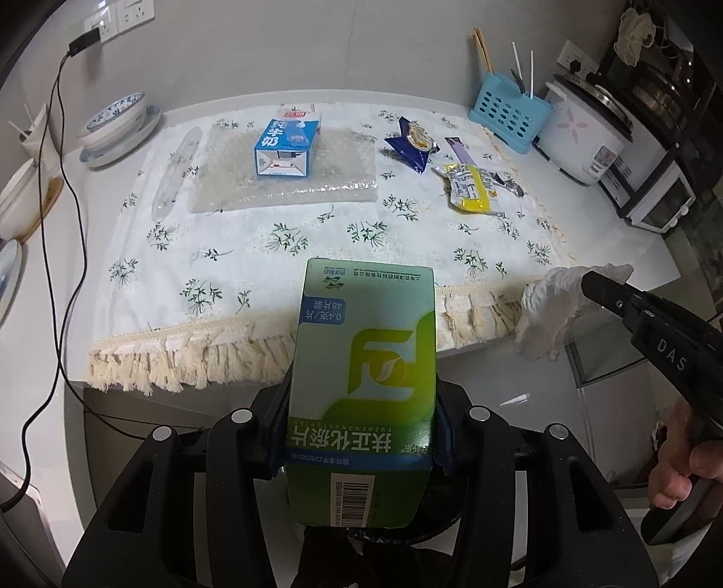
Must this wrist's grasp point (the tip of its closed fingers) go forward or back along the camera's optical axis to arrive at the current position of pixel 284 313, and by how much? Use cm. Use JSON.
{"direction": "forward", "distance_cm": 10.2}

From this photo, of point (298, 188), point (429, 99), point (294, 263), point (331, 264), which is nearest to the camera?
point (331, 264)

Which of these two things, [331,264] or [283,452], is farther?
[331,264]

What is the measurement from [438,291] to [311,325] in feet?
0.63

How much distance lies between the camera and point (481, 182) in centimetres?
32.5

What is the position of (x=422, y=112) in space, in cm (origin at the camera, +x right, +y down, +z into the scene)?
(12.1, -35.4, 43.9)

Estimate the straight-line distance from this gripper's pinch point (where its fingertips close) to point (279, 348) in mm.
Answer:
108

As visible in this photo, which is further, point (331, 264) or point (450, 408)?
point (331, 264)

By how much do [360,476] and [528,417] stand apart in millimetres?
1359

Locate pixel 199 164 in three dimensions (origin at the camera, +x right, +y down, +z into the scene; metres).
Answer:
(-0.224, -0.186, 0.312)

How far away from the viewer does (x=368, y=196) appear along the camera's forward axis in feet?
1.02

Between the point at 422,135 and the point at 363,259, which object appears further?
the point at 422,135

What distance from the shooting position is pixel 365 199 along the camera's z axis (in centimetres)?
31.0

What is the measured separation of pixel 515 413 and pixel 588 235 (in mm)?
975

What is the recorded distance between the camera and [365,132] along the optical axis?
387mm

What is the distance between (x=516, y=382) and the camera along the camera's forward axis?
1118 mm

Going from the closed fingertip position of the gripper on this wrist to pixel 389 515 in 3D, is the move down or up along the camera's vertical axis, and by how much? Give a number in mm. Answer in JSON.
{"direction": "down", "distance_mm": 48}

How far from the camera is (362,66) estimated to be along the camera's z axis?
427 millimetres

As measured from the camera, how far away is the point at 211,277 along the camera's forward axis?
0.24 meters

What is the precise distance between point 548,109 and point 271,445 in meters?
0.64

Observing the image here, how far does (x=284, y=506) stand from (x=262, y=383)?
0.91 m

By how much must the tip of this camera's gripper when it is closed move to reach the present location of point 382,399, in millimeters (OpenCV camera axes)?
(8, -3, -47)

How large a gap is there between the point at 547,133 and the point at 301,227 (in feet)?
1.97

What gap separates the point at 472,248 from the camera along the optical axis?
0.30m

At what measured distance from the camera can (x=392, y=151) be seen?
0.37 m

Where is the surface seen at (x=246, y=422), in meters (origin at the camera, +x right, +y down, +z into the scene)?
(-0.033, 0.037, 0.072)

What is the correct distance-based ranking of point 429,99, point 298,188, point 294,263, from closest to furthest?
point 294,263, point 298,188, point 429,99
